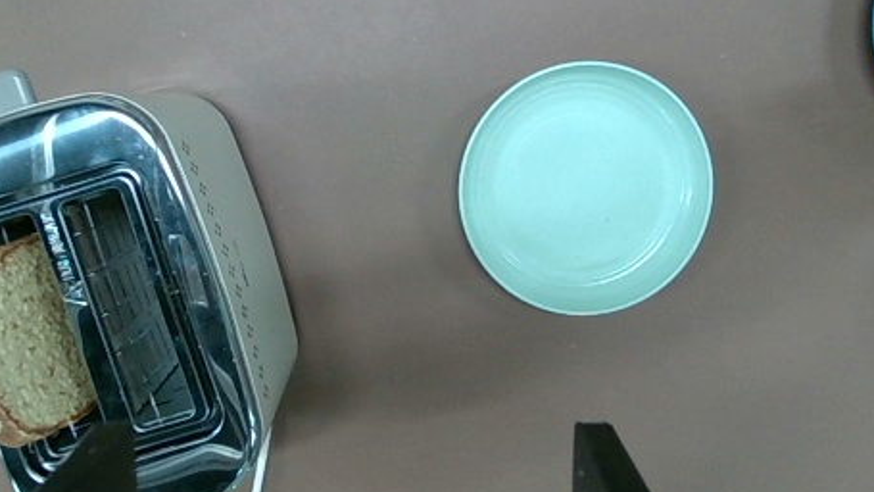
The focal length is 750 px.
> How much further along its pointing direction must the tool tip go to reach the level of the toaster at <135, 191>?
250 mm
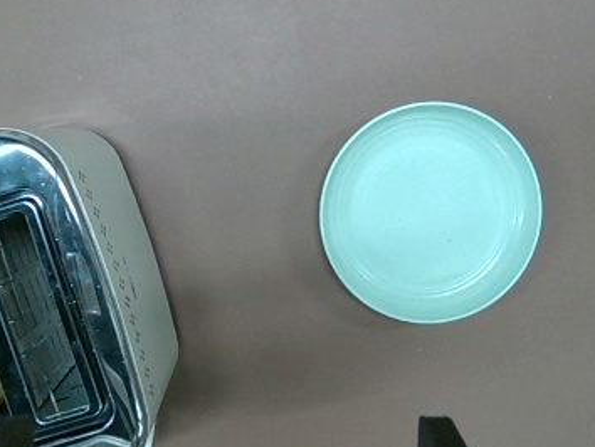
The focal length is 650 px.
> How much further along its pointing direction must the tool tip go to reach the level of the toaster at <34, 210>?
251 mm
